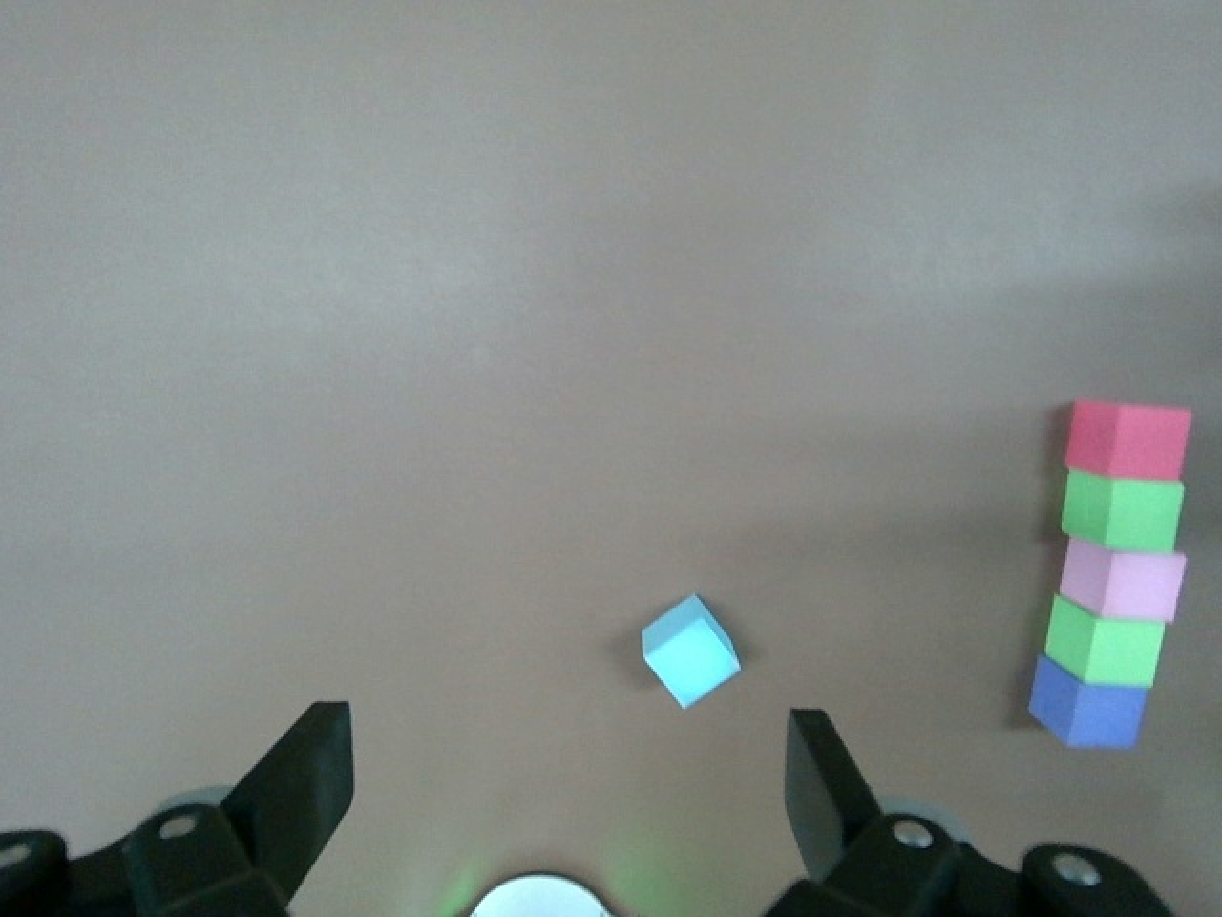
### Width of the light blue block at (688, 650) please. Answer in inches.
2.7 in.

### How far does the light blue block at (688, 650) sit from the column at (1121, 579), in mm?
372 mm.

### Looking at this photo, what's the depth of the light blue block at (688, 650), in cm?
61.9 cm.

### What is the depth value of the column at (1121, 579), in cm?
62.1 cm.

